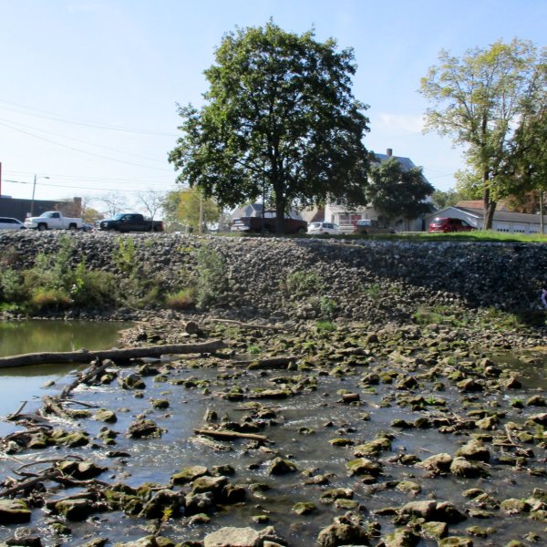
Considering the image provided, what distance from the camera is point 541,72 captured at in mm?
50125

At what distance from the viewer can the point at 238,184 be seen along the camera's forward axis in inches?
1628

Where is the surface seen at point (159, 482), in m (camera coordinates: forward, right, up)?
(9.51, -1.61, -2.95)

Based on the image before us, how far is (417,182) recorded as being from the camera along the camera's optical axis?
247 ft

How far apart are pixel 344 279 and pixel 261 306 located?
159 inches

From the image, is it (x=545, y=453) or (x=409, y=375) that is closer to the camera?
(x=545, y=453)

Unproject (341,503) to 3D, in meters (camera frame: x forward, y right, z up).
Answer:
(8.73, 0.88, -2.98)

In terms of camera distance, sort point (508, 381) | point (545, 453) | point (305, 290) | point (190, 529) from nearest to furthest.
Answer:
point (190, 529) → point (545, 453) → point (508, 381) → point (305, 290)

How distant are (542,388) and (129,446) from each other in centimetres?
1013

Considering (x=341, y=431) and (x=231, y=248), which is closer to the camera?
(x=341, y=431)

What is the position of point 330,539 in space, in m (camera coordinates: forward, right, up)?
(7.62, 0.64, -3.01)

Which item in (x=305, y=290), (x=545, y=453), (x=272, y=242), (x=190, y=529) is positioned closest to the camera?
(x=190, y=529)

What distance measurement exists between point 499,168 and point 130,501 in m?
47.7

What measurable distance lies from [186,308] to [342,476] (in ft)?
69.3

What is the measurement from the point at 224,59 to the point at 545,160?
24.3 m

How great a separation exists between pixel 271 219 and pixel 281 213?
5.79 metres

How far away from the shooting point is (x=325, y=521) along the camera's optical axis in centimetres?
830

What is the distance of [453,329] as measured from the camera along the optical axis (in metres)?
25.2

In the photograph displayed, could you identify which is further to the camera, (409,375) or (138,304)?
(138,304)

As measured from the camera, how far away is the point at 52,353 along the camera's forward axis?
57.5 ft

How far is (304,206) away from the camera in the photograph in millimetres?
43875

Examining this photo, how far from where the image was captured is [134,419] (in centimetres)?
1288

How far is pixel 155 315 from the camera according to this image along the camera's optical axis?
29422 millimetres
